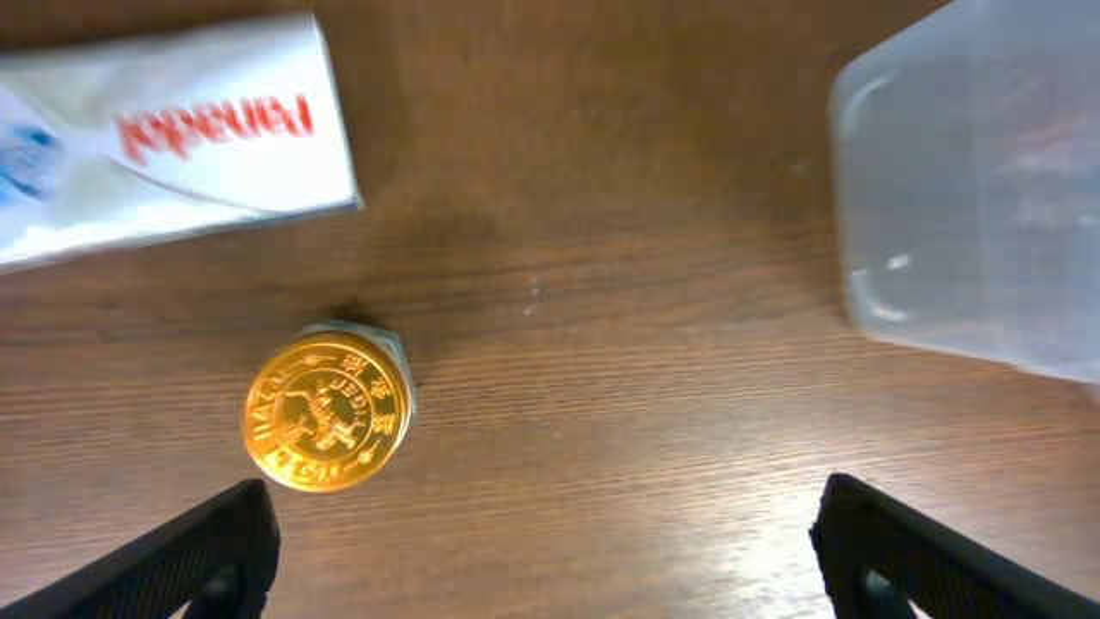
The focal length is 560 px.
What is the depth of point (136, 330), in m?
0.174
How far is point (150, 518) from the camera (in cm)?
17.6
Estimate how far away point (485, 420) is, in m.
0.199
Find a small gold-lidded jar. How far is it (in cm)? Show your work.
Position in the image: (330, 406)
Edges: (244, 406), (415, 406)
Span in pixels = 415 − 244 = 171 px
Actual span ≈ 4.1 cm
Depth = focal length × actual span ÷ span in pixels = 560 × 4.1 ÷ 171 = 13.4 cm
